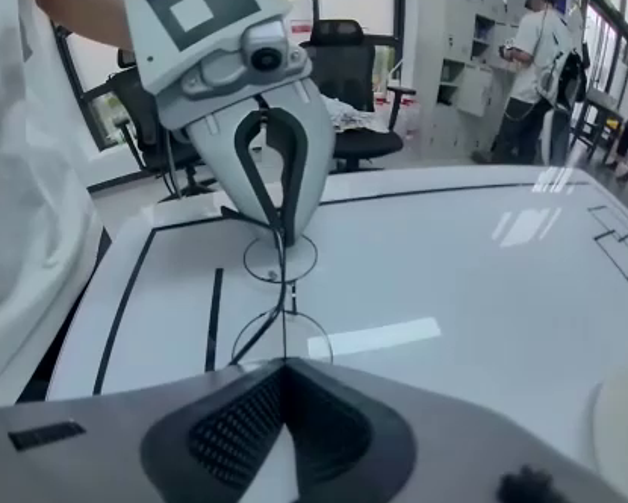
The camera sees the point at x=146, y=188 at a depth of 185.0 cm.
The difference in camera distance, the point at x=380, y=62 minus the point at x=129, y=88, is 93.8 cm.
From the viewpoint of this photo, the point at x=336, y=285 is 16.1 cm away.
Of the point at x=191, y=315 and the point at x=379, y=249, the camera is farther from the point at x=379, y=249.
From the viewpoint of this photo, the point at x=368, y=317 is 14.5 cm away.
